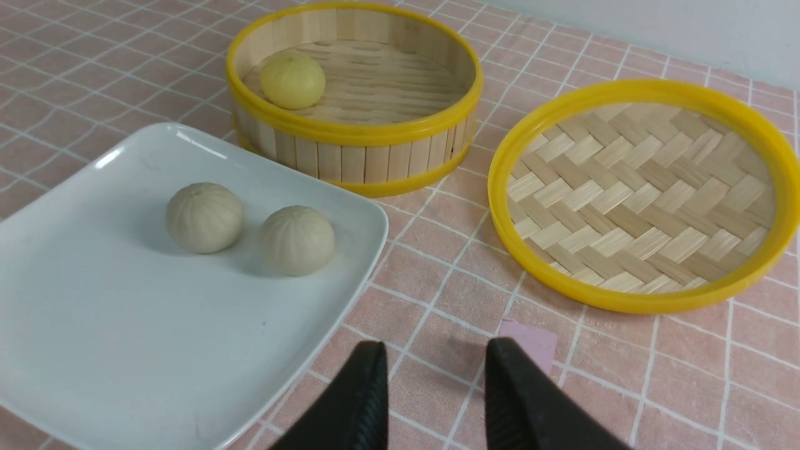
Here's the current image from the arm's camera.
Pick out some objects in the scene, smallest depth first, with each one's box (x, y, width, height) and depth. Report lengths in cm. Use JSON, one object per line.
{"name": "white plastic tray", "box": [0, 124, 388, 326], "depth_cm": 35.3}
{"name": "woven bamboo steamer lid", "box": [489, 80, 311, 233], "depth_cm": 45.5}
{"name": "yellow rimmed bamboo steamer", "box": [227, 2, 255, 196], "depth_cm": 50.8}

